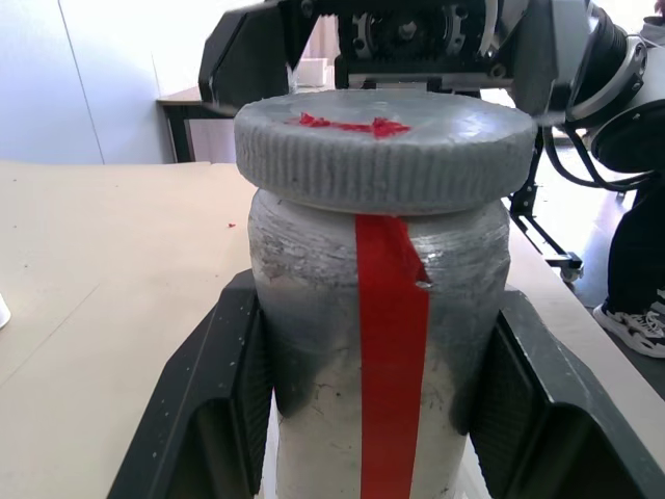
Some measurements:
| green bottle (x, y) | not visible |
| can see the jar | yes |
